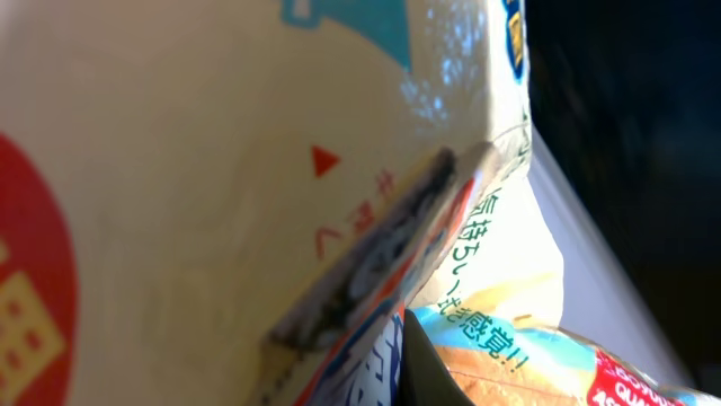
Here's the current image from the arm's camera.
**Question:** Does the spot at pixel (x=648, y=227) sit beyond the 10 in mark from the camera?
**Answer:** yes

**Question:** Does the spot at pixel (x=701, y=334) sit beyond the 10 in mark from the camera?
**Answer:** yes

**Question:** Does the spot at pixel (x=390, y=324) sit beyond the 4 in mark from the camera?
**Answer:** no

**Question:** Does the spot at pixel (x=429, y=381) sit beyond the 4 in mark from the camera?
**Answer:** no

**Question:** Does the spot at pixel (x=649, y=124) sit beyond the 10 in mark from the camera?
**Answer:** yes

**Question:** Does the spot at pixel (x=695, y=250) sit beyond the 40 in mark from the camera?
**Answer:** no

